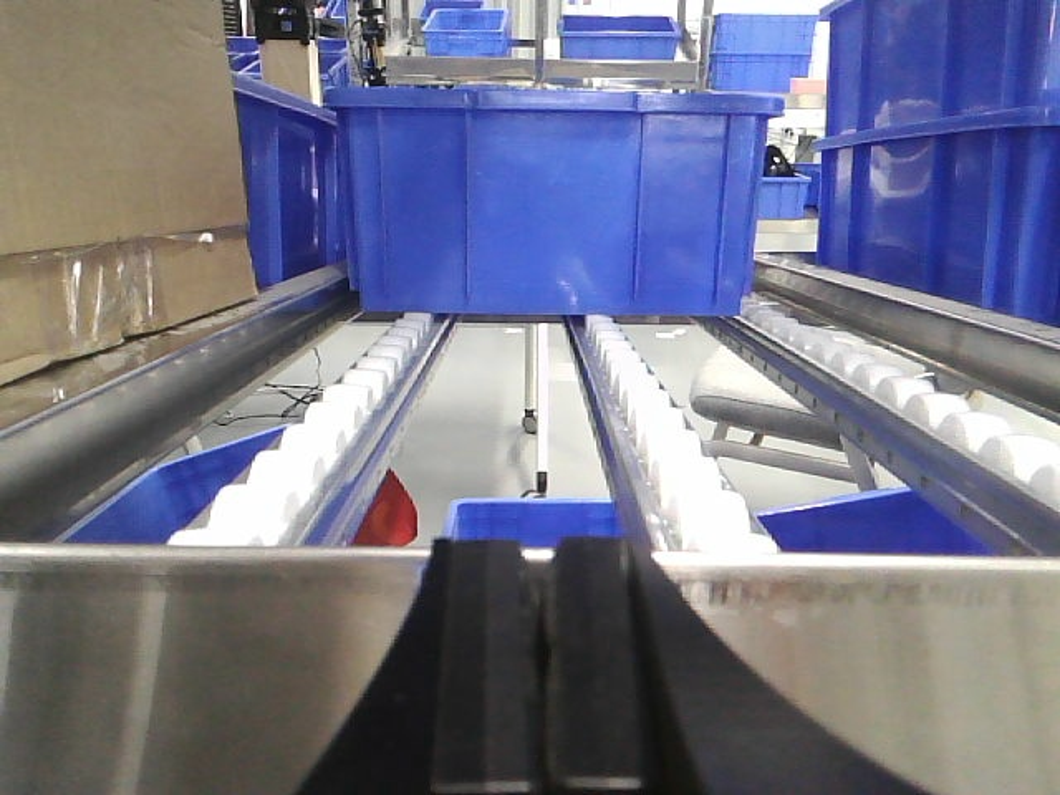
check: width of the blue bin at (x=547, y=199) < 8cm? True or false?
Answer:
false
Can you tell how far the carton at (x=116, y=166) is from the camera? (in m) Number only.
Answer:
0.427
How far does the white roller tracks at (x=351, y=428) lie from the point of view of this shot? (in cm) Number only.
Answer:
38.3
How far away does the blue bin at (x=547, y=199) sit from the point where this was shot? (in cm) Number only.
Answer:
65.2
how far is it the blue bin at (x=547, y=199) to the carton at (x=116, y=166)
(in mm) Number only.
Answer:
321
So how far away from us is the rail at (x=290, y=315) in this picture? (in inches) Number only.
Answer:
23.9
